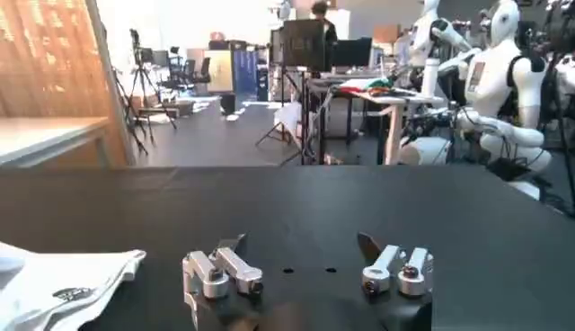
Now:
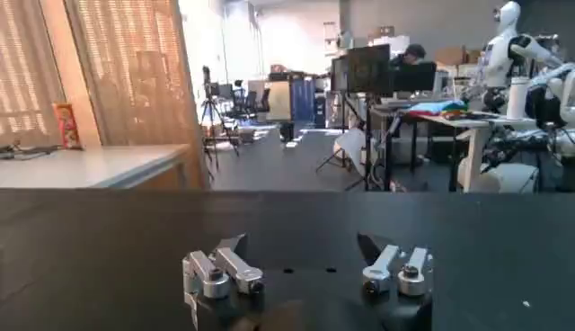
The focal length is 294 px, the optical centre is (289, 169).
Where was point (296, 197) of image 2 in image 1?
[208, 171]
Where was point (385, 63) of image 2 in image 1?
[320, 38]
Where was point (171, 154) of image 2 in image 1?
[85, 127]
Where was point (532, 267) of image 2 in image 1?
[394, 227]
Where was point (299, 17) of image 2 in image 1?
out of view
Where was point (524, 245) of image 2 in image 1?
[395, 209]
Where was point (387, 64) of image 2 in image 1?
[321, 39]
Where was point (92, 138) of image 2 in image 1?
out of view
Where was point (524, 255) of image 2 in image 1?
[392, 218]
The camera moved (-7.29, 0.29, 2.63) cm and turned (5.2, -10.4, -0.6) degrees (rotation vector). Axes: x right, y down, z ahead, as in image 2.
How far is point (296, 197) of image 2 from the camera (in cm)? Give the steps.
Same point in image 1: (208, 171)
Lens distortion: small
With the camera's turn undone = (208, 171) rotated by (-5.2, 10.4, 0.6) degrees = (263, 197)
Shift in x = 263 − 296 = -33 px
Pixels from centre = 263 − 289 = -26 px
Depth = (focal length × move right − pixels from centre × move ahead) / shift = (294 × (-7.29) − (-26) × 2.63) / (-33) = (-2143.26 − (-68.38)) / (-33) = -2074.88 / (-33) = 62.9 cm
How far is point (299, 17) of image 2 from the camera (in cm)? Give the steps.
Same point in image 1: out of view, so can't triangulate
Estimated depth ≈ 559.9 cm
